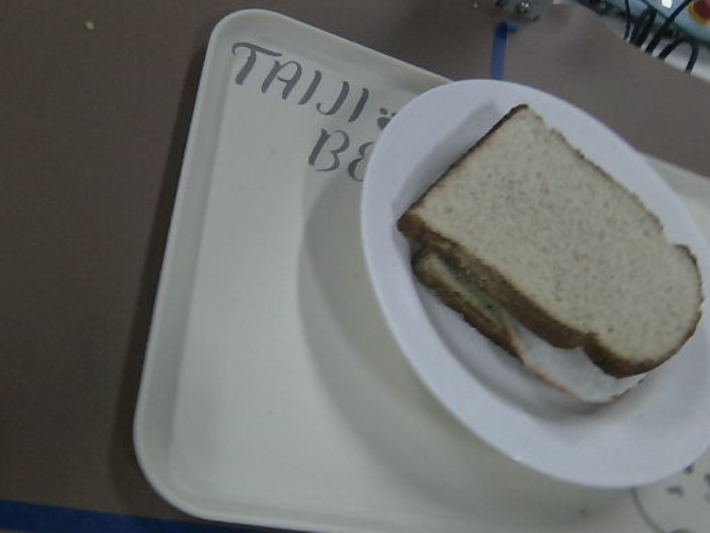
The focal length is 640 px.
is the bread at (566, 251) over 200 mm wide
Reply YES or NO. NO.
